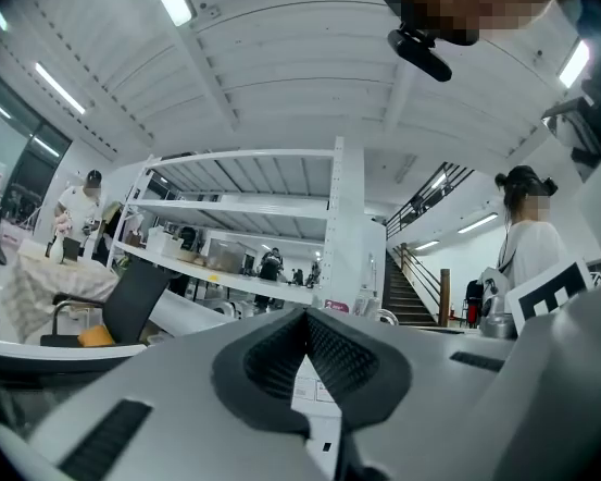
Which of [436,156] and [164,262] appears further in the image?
[436,156]

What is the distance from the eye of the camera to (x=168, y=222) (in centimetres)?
164.7

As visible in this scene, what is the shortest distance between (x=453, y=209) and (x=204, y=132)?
4.966 meters

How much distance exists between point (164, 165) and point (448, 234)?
6095 millimetres

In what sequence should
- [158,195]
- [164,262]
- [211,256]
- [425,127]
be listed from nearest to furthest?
[164,262] < [211,256] < [425,127] < [158,195]

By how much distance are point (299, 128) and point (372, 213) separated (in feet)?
18.094

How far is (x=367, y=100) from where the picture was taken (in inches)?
50.19

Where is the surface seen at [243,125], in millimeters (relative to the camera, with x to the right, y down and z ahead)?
(-745, -1482, 1794)

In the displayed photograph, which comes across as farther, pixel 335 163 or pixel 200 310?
pixel 200 310

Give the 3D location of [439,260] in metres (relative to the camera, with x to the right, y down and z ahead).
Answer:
(4.079, 0.653, 3.977)

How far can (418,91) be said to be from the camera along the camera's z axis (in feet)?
3.293

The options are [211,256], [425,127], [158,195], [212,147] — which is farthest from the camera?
[158,195]

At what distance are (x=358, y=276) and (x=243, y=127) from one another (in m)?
2.164

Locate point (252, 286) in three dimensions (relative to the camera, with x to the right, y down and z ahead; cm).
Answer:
(-23.2, 22.7, 77.6)

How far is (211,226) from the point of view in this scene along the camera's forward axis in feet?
4.998

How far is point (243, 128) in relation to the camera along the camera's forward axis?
1793 mm

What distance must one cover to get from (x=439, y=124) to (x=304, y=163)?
5.623 feet

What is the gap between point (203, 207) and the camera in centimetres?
95.1

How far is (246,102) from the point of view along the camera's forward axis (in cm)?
149.1

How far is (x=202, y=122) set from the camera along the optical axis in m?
1.768

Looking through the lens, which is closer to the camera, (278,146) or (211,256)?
(211,256)

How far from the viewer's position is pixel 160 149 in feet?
6.978

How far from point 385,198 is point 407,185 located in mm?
1059
